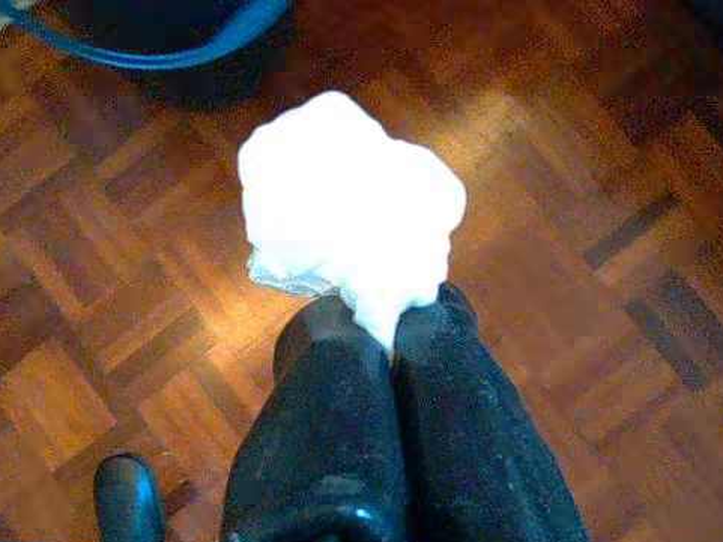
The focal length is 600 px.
The scene depth at the crumpled white paper wad is 3.3 in.
Measured across, the crumpled white paper wad comes to 1.4 in.
